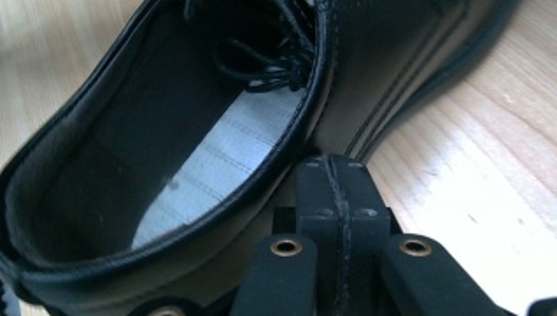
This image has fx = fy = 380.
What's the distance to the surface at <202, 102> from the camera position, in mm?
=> 198mm.
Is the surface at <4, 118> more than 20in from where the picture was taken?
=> Nope.
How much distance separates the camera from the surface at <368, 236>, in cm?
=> 7.8cm.
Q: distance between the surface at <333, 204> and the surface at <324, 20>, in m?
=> 0.046m.
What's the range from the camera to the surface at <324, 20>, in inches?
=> 3.7in.
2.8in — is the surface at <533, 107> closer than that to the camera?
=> Nope.
